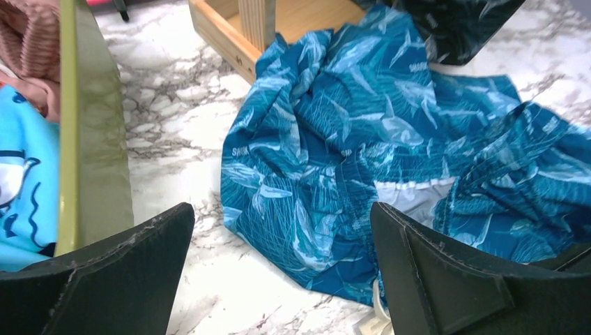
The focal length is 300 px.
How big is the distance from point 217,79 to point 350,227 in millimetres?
262

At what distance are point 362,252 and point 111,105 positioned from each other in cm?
29.2

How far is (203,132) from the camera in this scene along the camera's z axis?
375 mm

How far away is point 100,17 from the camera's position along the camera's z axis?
1.396 feet

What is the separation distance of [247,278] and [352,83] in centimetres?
24.9

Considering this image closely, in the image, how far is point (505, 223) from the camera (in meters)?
0.34

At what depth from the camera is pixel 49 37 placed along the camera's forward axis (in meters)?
0.26

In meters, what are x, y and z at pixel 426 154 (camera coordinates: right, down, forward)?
(0.164, -0.021, 0.383)

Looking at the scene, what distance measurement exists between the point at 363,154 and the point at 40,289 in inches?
11.32

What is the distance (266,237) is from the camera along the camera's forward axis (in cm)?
29.5

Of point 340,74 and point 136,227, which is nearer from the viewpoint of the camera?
point 136,227

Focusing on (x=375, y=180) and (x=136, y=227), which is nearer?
(x=136, y=227)

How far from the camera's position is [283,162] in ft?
1.12

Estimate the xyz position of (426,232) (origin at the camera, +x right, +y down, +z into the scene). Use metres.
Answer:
(0.043, 0.021, 0.102)

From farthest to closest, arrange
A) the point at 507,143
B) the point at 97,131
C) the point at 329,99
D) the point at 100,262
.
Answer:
the point at 329,99, the point at 507,143, the point at 97,131, the point at 100,262

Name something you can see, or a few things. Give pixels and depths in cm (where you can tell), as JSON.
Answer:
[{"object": "blue leaf-print shorts", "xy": [363, 139]}, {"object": "white marble table", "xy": [174, 118], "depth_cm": 37.8}]

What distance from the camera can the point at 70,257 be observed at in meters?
0.08

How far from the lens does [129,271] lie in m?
0.09
